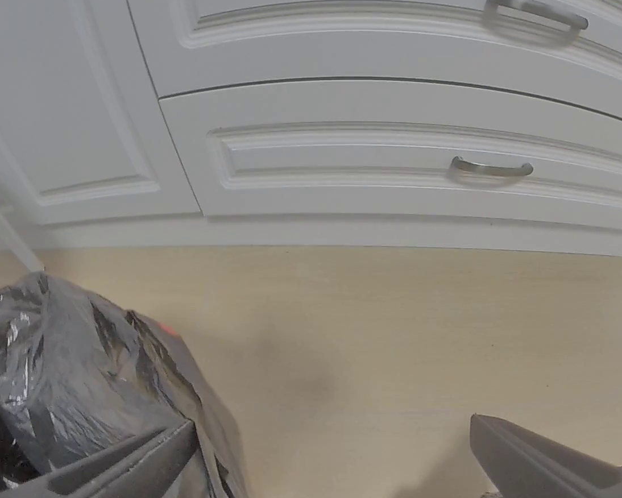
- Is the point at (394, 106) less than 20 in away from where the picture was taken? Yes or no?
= Yes
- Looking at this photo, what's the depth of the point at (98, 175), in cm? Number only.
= 39.3
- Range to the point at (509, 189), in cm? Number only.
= 34.4
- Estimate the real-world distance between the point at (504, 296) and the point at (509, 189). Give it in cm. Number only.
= 15.8
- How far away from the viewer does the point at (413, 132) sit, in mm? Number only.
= 314
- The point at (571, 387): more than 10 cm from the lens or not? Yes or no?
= Yes
